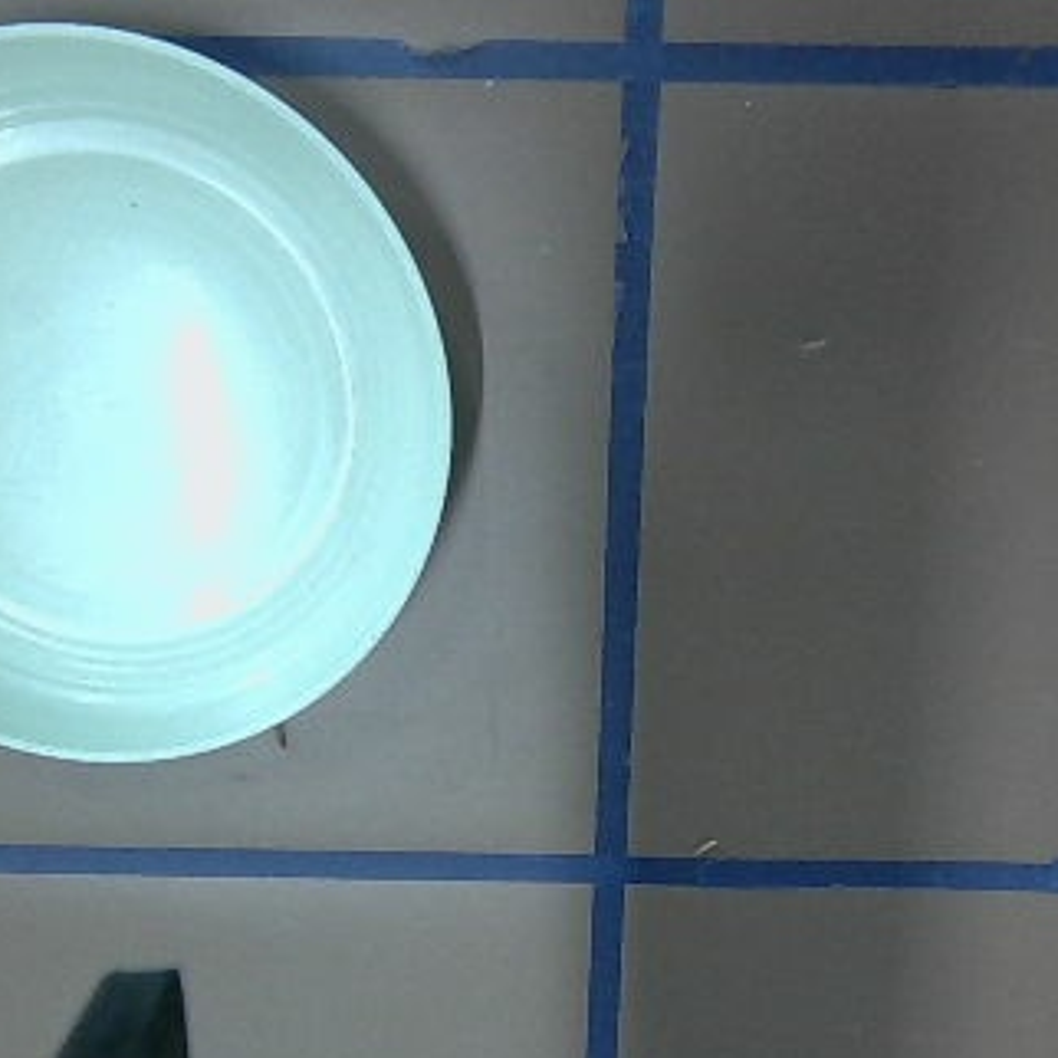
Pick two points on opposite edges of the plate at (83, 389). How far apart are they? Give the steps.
True size ~ 19.4 cm
Edges: (82, 27), (82, 757)
Size in pixels = 757 - 27 = 730 px
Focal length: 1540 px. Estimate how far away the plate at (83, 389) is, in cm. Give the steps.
Depth = focal length * true size / size in pixels = 1540 * 19.4 / 730 = 40.9 cm
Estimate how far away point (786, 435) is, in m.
0.431
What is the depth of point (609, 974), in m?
0.488
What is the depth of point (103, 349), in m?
0.421
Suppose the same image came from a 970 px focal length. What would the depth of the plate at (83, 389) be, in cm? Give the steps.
Depth = focal length * true size / size in pixels = 970 * 19.4 / 730 = 25.8 cm
